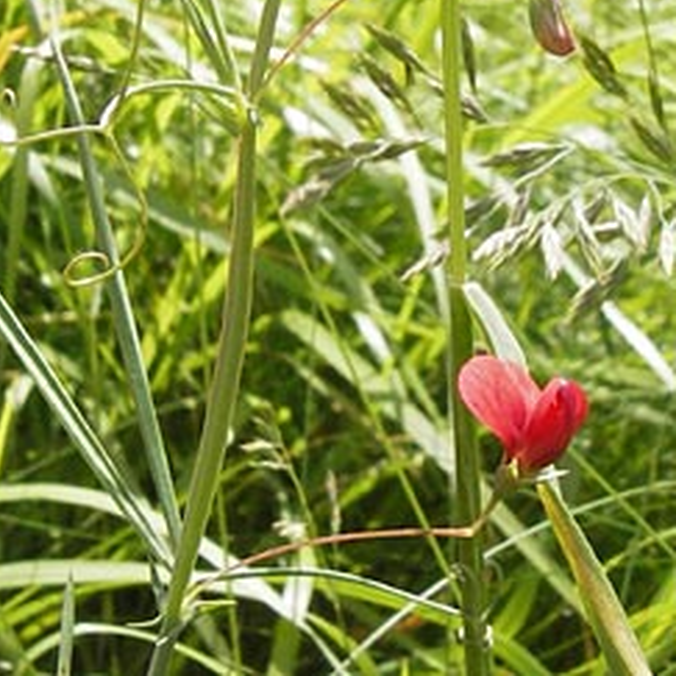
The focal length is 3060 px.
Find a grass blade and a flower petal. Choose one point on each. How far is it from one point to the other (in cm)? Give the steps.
Grass blade: pixel (37, 363), depth ≈ 39.8 cm
Flower petal: pixel (499, 399), depth ≈ 37.1 cm
Gap in the image plane ≈ 5.8 cm
Depth gap = 39.8 - 37.1 = 2.7 cm
Straight-line distance = sqrt(gap in the image plane^2 + depth gap^2) = sqrt(5.8^2 + 2.7^2) = 6.4 cm
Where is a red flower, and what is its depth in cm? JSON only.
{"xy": [524, 410], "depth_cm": 37.3}
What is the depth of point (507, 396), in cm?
37.2
